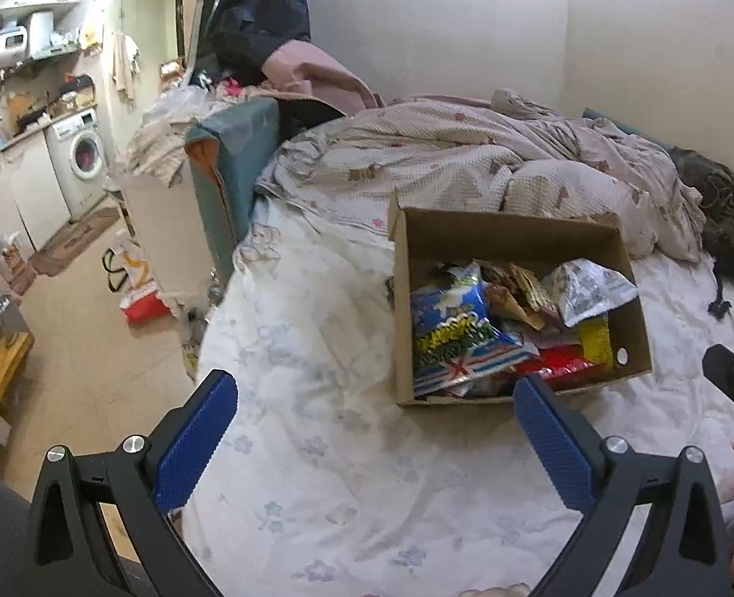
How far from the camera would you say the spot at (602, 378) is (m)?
0.308 m
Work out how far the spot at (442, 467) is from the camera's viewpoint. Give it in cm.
27.6 cm
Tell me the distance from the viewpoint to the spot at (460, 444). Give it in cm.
29.3 cm
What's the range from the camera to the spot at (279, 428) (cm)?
30.2 cm
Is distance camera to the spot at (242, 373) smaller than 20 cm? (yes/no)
no
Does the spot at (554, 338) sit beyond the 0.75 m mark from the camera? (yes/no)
no
